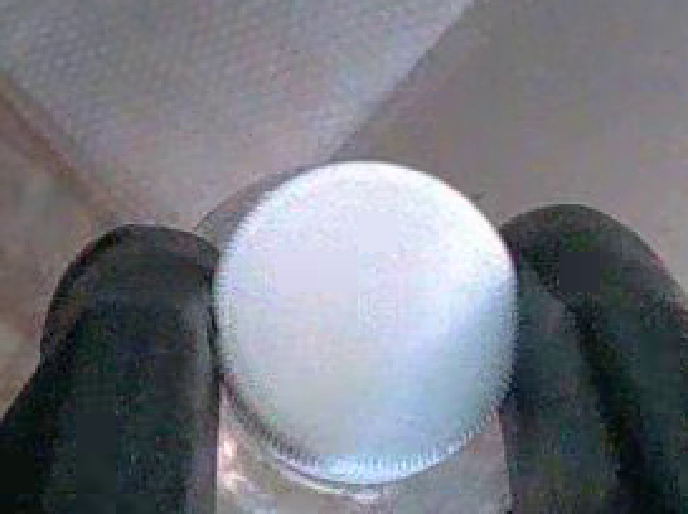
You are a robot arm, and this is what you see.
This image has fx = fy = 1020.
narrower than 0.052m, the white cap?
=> Yes.
